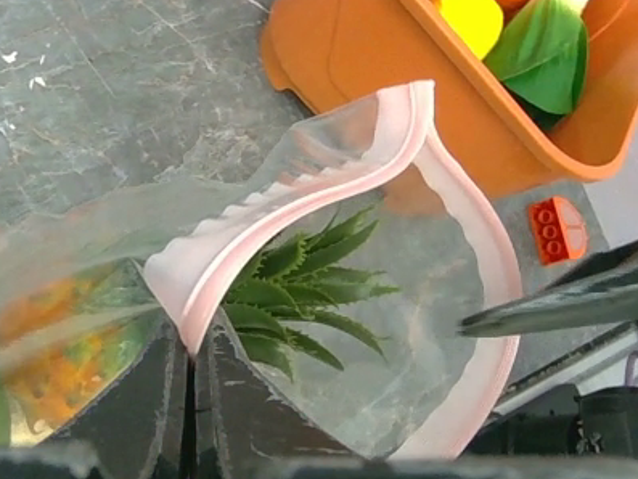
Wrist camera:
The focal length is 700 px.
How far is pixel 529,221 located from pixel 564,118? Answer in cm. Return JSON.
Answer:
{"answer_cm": 13.8}
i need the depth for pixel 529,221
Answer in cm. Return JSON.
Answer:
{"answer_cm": 74.5}
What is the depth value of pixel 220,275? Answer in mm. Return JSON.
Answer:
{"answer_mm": 140}
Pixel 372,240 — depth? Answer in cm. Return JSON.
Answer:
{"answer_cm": 25.1}
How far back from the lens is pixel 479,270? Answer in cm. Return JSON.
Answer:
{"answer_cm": 24.4}
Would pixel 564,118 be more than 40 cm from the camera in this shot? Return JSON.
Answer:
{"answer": true}
